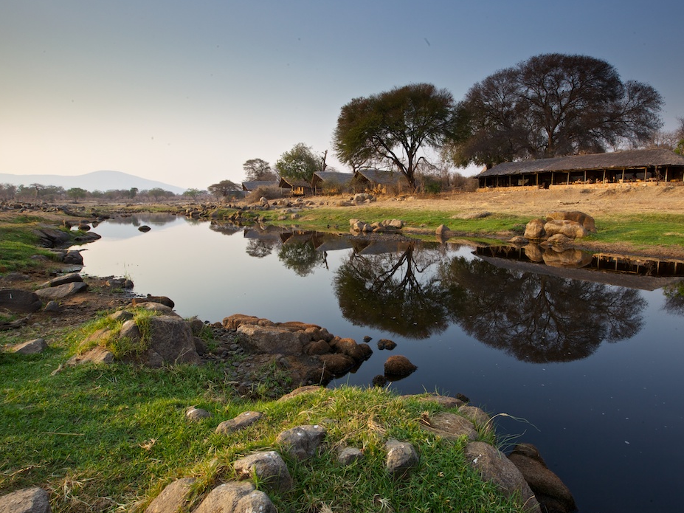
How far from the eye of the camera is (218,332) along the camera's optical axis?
29.3ft

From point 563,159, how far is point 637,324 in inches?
1431

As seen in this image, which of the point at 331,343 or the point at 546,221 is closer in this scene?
the point at 331,343

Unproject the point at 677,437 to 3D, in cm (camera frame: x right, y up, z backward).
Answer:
(466, -251, -504)

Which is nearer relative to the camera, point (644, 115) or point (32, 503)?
point (32, 503)

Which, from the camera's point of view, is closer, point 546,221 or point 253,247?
point 546,221

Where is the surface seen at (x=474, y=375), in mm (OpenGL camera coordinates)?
(2481, -2223, -7167)

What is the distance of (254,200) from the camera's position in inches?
2539

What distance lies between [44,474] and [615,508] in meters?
5.49

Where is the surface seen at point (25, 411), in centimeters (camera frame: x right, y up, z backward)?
(-335, -166, -451)

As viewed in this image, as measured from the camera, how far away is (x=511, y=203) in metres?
33.6

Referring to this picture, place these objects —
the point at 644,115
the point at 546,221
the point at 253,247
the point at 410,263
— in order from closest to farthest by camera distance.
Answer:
1. the point at 410,263
2. the point at 546,221
3. the point at 253,247
4. the point at 644,115

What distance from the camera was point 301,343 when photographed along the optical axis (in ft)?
26.7

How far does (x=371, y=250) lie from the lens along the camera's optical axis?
22674mm

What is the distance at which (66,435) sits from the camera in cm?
412

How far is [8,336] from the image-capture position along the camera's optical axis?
7568 millimetres

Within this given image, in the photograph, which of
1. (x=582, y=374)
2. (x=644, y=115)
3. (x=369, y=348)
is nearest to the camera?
(x=582, y=374)

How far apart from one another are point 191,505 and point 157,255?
22464mm

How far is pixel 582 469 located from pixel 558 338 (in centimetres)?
463

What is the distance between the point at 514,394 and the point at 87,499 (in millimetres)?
5824

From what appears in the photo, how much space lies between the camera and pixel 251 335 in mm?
8174

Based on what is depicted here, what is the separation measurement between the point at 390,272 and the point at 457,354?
8.89m

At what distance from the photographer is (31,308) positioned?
943 cm
